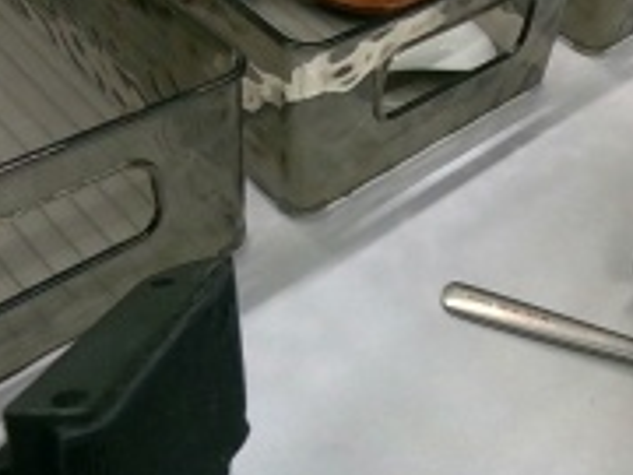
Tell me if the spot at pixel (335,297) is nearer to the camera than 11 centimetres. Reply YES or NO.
NO
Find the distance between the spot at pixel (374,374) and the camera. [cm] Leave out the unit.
24.5
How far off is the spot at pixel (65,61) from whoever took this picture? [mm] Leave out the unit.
336
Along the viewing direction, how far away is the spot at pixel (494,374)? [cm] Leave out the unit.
24.5
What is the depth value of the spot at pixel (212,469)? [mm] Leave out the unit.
96
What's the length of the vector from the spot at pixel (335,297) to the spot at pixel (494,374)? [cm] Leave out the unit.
6.0
